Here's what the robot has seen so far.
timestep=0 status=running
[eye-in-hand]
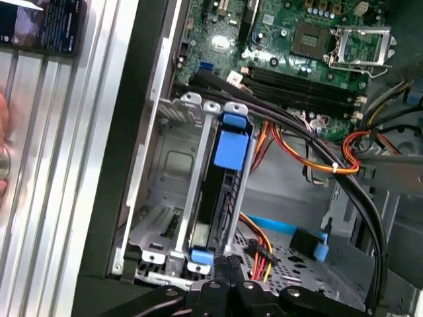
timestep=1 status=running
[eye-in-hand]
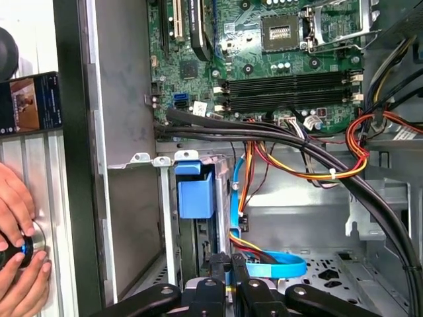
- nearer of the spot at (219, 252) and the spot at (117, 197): the spot at (219, 252)
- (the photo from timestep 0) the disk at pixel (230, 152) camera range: 7.6 inches
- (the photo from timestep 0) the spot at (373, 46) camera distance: 13.0 inches
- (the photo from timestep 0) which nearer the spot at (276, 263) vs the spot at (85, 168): the spot at (276, 263)
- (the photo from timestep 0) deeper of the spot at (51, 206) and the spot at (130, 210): the spot at (51, 206)
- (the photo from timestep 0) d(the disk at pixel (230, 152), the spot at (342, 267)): 8.6 inches
